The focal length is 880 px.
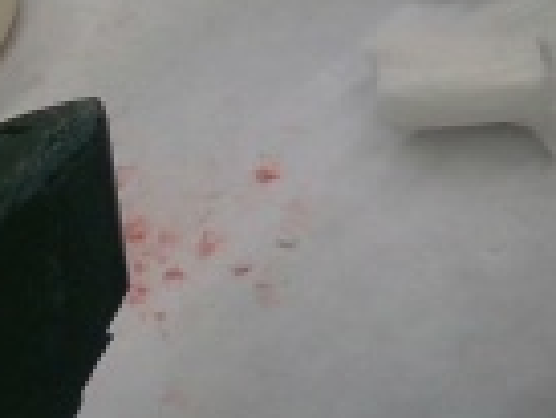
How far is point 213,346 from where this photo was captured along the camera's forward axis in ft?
0.51

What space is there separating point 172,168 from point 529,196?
0.07 metres

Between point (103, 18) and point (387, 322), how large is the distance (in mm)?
111

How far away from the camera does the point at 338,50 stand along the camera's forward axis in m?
0.19

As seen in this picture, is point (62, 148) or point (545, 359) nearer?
point (62, 148)

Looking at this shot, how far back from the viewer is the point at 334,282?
15.5 cm

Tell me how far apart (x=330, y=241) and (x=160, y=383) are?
38 millimetres

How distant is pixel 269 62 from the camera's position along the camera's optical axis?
191mm

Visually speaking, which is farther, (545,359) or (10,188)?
(545,359)

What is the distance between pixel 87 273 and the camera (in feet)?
0.32

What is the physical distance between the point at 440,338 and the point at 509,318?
0.039ft

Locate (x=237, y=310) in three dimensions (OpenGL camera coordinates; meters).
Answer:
(-0.007, -0.018, -0.158)

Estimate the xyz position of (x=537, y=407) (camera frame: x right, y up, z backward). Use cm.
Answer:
(4.0, -3.1, -13.1)

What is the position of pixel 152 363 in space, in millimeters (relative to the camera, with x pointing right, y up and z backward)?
(-21, -27, -157)

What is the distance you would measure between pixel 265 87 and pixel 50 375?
108 mm

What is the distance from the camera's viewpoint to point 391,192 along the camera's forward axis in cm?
16.2

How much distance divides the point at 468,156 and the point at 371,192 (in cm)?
1.9

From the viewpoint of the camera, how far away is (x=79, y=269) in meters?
0.10

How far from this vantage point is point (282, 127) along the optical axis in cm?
18.0

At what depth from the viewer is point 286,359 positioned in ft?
0.49
